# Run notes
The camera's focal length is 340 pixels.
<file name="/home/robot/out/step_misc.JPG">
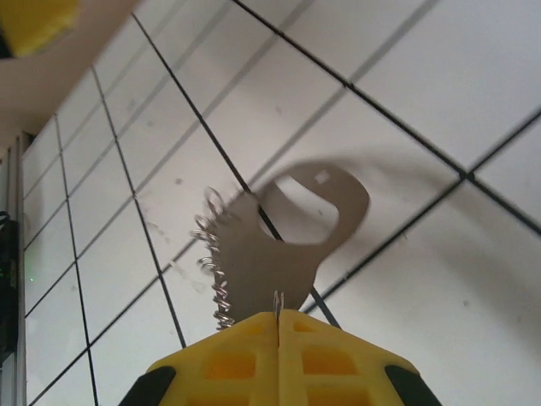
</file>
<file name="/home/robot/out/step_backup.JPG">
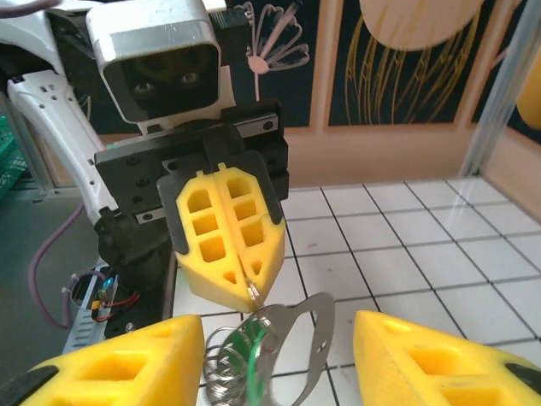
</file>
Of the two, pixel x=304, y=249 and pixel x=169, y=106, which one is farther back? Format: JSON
{"answer": "pixel x=304, y=249"}

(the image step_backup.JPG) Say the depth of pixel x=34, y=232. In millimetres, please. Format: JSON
{"answer_mm": 614}

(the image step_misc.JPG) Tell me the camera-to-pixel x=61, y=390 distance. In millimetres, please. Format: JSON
{"answer_mm": 290}

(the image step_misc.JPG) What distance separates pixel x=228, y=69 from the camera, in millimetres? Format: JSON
{"answer_mm": 309}

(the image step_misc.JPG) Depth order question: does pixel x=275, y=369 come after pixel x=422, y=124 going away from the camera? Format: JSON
{"answer": false}

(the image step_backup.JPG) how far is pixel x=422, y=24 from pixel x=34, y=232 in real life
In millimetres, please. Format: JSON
{"answer_mm": 840}

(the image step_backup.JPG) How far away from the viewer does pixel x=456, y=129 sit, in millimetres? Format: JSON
{"answer_mm": 810}

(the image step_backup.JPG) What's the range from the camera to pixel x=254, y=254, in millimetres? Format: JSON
{"answer_mm": 147}

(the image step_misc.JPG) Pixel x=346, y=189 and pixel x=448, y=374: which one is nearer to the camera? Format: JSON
{"answer": "pixel x=448, y=374"}

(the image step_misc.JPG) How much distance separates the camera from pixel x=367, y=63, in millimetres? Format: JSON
{"answer_mm": 223}

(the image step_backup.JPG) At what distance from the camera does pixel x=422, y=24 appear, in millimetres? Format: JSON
{"answer_mm": 664}

